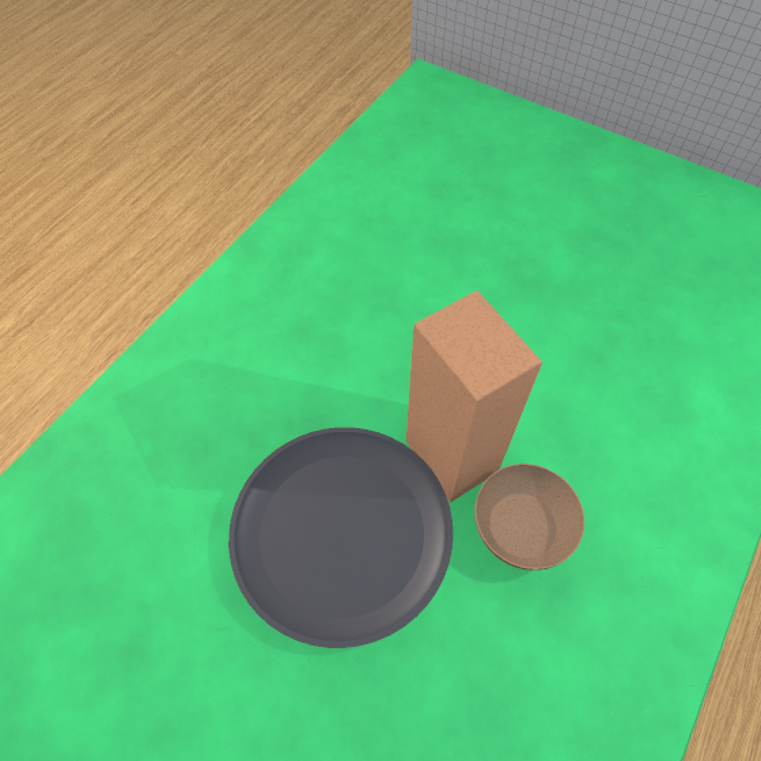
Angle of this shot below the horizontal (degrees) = 60°
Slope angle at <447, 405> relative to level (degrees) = 90°
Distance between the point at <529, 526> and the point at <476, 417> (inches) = 6.5 inches
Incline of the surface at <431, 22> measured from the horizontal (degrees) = 90°
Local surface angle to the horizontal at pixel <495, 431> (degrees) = 90°
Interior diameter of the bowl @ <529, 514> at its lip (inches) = 3.3 inches
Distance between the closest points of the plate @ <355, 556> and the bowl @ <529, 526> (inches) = 0.8 inches
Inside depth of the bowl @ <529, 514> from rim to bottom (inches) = 1.1 inches
